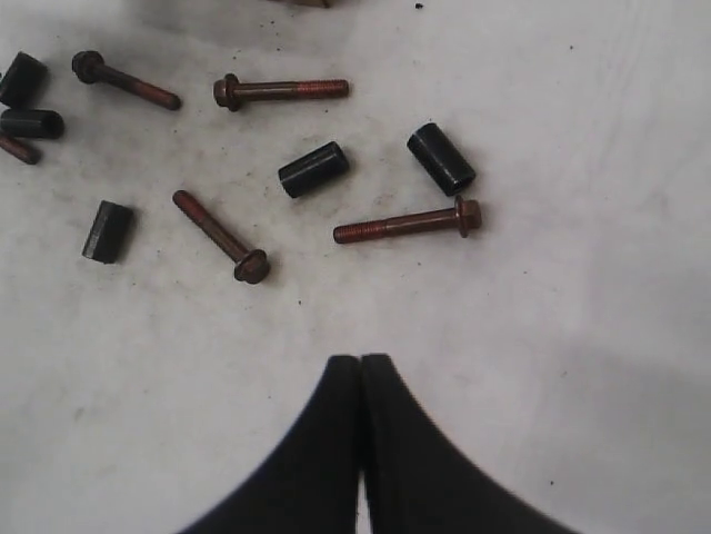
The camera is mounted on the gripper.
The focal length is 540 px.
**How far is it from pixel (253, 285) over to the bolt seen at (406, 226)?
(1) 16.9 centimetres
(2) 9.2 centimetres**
(2)

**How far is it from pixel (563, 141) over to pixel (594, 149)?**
1.4 centimetres

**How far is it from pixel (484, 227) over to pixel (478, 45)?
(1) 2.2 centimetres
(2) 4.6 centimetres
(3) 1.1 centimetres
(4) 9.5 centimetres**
(4)

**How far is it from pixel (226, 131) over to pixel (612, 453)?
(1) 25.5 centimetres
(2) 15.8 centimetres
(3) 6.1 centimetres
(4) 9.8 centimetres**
(1)

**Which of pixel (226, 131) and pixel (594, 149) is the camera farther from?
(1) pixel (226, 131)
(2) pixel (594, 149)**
(1)

